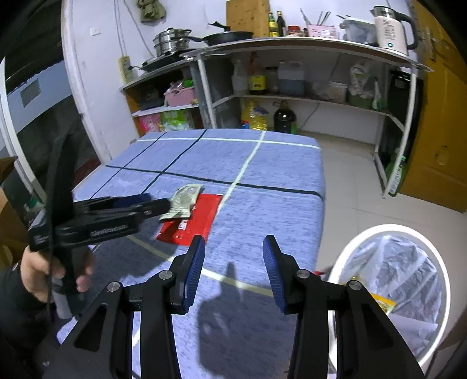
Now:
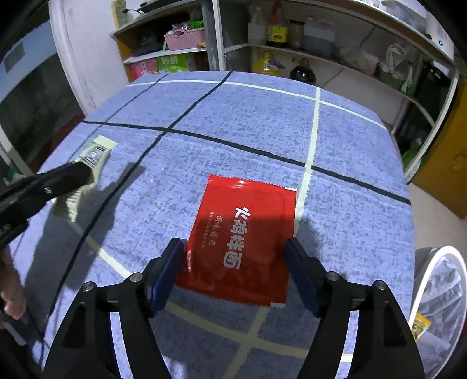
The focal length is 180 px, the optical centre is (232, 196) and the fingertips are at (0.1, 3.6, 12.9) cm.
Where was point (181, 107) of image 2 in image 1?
[171, 158]
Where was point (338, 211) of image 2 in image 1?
[245, 203]
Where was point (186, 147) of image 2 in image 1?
[171, 181]
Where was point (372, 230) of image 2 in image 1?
[270, 212]
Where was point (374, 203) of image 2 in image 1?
[277, 197]
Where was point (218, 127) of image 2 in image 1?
[189, 169]
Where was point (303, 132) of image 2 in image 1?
[238, 165]
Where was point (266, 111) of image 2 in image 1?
[220, 156]
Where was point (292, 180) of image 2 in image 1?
[221, 191]
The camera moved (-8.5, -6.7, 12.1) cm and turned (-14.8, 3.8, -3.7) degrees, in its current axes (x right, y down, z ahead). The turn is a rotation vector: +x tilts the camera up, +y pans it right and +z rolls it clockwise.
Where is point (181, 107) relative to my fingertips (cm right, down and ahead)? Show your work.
Match in image 1: (171, 158)
Lens distortion: large, but it has little effect on this depth
Corrected for the turn = (171, 158) rotated by (14.8, -3.8, 3.7) degrees = (155, 99)
Shift in x = 155 - 181 = -26 px
Pixels from centre = 155 - 232 = -77 px
Depth = (focal length * move right - pixels from centre * move ahead) / shift = (180 * (-8.5) - (-77) * 12.1) / (-26) = (-1530 - (-931.7)) / (-26) = -598.3 / (-26) = 23.0 cm
Right of the camera ~ -7.4 cm
Down from the camera ~ -12.9 cm
Offset = (right, down, depth) - fingertips = (-7.4, -12.9, 23.0) - (0.1, 3.6, 12.9) = (-7.5, -16.5, 10.1) cm
Between the fingers? no
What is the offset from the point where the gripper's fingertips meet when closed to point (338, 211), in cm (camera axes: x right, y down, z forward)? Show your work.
Match in image 1: (245, 203)
Lens distortion: too large to triangulate
Depth ~ 13.1 cm
Right of the camera ~ 8.8 cm
Down from the camera ~ 1.3 cm
Offset = (right, down, depth) - fingertips = (8.8, 1.3, 13.1) - (0.1, 3.6, 12.9) = (8.7, -2.3, 0.2) cm
Between the fingers? no
